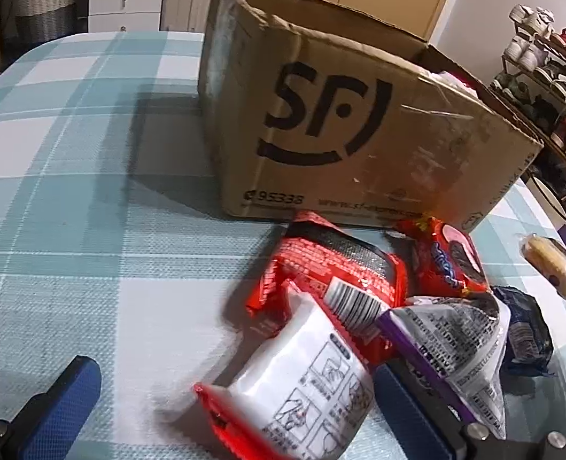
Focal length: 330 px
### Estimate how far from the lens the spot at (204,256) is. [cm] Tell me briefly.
Maybe 19.1 cm.

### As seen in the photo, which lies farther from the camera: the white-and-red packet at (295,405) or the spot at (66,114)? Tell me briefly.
The spot at (66,114) is further away.

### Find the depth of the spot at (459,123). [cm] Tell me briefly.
The depth is 17.8 cm.

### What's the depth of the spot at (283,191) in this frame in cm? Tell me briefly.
Maybe 20.1 cm.

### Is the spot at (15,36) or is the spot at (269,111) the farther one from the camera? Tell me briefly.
My answer is the spot at (15,36).

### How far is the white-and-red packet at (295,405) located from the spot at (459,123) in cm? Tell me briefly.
That's roughly 18.3 cm.

